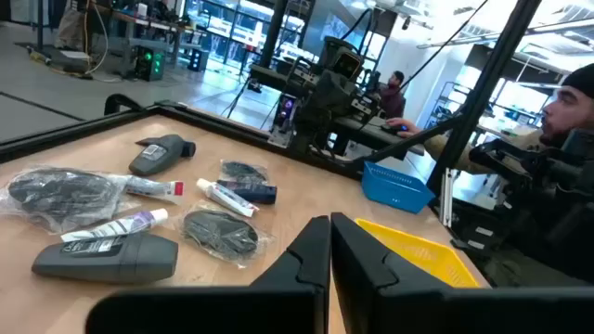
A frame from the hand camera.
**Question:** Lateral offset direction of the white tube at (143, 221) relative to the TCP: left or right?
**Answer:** left

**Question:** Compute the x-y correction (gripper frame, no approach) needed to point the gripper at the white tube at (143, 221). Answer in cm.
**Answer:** 19.0 centimetres to the left, 11.7 centimetres down

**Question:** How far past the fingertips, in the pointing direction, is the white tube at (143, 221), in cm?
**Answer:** 20.6 centimetres

